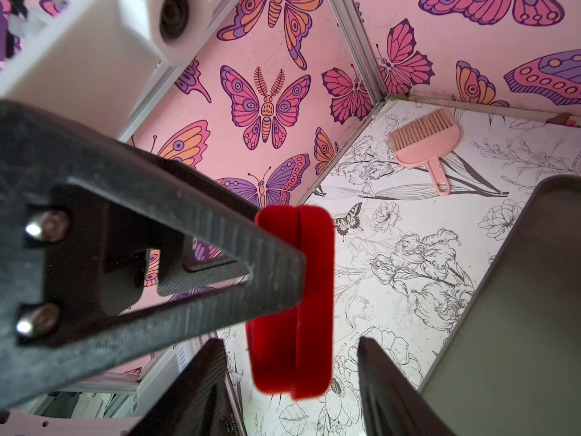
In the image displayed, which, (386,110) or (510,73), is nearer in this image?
(510,73)

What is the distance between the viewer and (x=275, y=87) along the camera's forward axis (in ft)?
1.807

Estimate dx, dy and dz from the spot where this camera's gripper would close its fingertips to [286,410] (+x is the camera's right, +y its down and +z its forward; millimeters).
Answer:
(-7, 262, 334)

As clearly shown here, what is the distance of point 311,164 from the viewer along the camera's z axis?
0.690 metres

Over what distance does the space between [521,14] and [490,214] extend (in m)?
0.265

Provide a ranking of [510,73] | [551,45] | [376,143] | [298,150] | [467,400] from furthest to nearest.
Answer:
1. [298,150]
2. [376,143]
3. [510,73]
4. [551,45]
5. [467,400]

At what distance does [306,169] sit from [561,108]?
0.494 metres

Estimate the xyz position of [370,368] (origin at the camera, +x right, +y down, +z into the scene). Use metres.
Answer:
(0.027, 0.047, 0.083)

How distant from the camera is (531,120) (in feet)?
1.353

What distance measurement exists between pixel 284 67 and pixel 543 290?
0.552 meters

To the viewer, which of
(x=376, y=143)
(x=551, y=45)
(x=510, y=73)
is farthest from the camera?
(x=376, y=143)

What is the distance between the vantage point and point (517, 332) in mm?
154

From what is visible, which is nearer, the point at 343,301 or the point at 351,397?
the point at 351,397

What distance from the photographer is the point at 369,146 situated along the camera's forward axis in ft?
1.940

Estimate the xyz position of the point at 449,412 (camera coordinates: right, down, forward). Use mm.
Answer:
(101, 115, 157)

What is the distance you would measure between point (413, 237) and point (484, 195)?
0.123 metres

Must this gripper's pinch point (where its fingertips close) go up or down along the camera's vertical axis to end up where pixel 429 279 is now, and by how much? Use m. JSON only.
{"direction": "down", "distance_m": 0.041}

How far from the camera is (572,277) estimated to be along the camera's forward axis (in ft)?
0.493

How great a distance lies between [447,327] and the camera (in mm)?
347

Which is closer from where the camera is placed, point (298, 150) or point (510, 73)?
point (510, 73)

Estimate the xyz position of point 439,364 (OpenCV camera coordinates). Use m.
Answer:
(0.102, 0.093, 0.169)

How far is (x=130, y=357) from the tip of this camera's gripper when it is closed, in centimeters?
5.5

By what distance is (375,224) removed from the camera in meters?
0.489

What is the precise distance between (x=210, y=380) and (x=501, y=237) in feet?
1.422

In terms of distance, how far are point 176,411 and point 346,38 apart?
27.58 inches

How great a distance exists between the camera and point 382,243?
0.462m

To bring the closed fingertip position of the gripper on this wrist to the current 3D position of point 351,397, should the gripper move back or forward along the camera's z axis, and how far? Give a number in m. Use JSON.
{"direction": "forward", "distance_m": 0.284}
